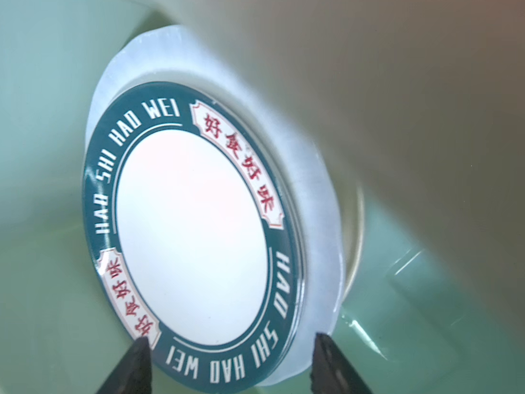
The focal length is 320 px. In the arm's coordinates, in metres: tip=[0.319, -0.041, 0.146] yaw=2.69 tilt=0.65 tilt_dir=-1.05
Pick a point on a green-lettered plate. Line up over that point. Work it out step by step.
Green-lettered plate: at (193, 233)
Going straight down, the gripper lands at: (303, 275)
Error right in the picture ≈ -0.067 m
Error up in the picture ≈ 0.006 m
Picture right, in the arm's axes = (cos(yaw), sin(yaw)) = (cos(2.69), sin(2.69)) = (-0.900, 0.436)
Picture up, in the arm's axes = (-sin(yaw), cos(yaw)) = (-0.436, -0.900)
Move = error right * picture right + error up * picture up = -0.067 * (-0.900, 0.436) + 0.006 * (-0.436, -0.900) = (0.058, -0.035) m
Goal = tip + move = (0.319, -0.041) + (0.058, -0.035) = (0.377, -0.076) m
Distance to move = sqrt(0.058^2 + (-0.035)^2) = 0.068 m
Lined up before the move (within 0.02 m)? 0.068 >= 0.02, so no
